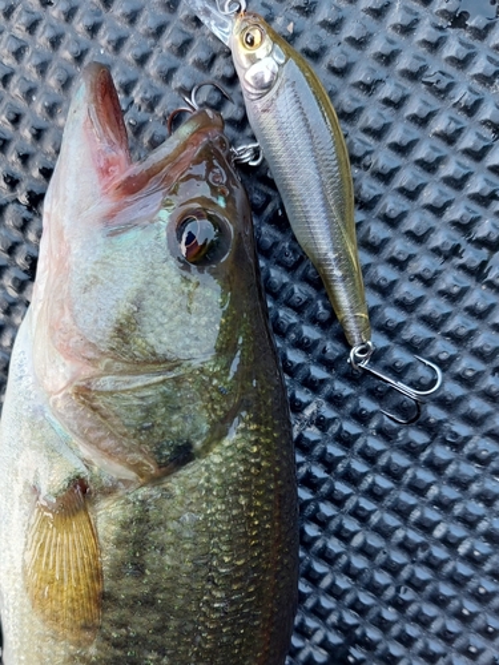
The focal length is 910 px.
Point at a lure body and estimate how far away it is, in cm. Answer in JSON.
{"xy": [305, 162], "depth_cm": 19.4}
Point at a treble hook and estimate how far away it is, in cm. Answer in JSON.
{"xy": [401, 387], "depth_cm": 20.7}
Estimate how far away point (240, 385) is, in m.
0.176
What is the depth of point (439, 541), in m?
0.218
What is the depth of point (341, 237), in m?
0.198
